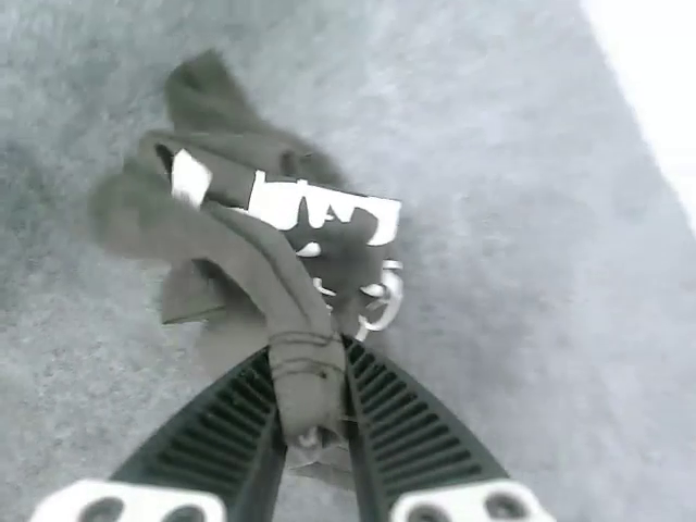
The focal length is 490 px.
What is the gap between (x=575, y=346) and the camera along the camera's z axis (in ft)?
1.16

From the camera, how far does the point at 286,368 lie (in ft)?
0.37

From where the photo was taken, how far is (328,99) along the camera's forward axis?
292 millimetres

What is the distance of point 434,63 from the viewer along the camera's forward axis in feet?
1.02

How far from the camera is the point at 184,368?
0.27m

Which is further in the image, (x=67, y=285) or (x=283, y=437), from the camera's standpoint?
(x=67, y=285)

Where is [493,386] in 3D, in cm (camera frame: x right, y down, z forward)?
(9.2, 8.5, 33.4)

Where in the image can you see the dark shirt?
(272, 250)

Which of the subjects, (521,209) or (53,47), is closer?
(53,47)

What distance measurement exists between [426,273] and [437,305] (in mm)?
22

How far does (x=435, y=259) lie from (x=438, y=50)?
0.13 metres

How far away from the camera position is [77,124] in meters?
0.25

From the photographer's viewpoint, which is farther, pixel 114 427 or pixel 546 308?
pixel 546 308

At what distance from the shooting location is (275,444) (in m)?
0.10

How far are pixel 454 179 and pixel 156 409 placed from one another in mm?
225

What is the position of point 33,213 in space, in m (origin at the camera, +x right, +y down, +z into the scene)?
(-0.165, -0.024, 0.250)

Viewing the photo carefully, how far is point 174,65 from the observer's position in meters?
0.27

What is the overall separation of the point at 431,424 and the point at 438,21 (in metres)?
0.28
